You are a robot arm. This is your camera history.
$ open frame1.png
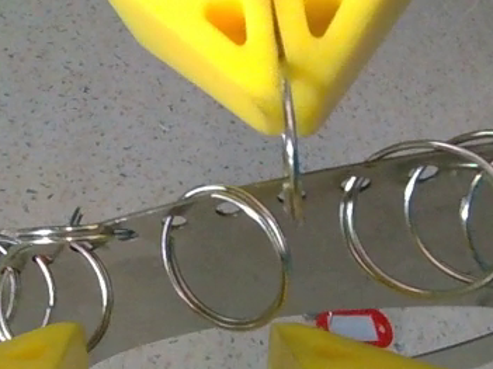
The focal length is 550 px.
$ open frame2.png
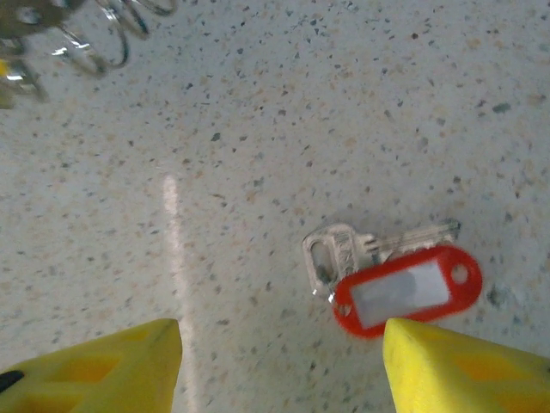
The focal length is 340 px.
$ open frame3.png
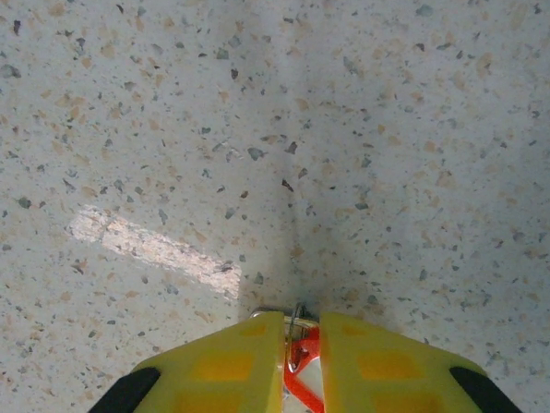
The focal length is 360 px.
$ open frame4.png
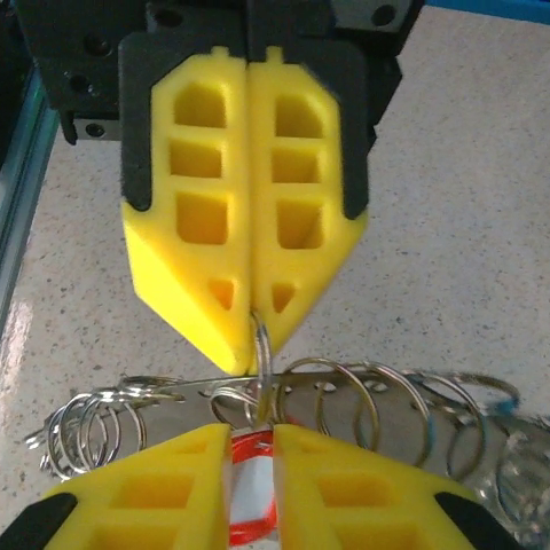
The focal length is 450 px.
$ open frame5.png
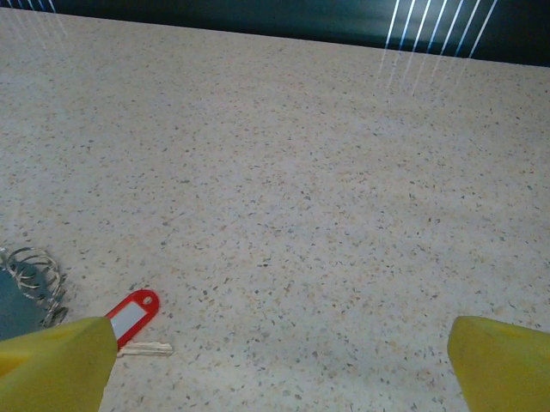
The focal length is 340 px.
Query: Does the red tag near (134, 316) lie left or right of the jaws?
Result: left
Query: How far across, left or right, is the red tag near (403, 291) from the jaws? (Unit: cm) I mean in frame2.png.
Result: right by 4.1 cm
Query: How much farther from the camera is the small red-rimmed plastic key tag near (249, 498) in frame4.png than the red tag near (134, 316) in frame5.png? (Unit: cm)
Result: 5.9 cm
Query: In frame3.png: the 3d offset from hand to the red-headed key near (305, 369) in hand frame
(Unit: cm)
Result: right by 0.1 cm, down by 2.2 cm and forward by 0.5 cm
